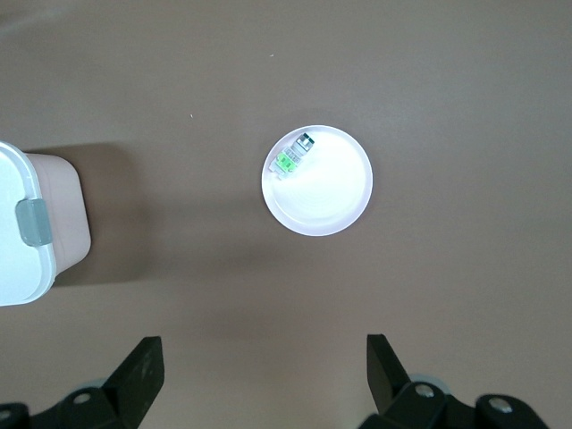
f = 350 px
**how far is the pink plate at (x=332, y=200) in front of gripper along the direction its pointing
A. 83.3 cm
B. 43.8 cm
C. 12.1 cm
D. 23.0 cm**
B.

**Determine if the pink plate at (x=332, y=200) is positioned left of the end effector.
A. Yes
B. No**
B.

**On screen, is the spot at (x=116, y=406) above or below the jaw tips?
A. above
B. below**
B.

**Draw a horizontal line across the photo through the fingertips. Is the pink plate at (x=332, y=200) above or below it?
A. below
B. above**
B.

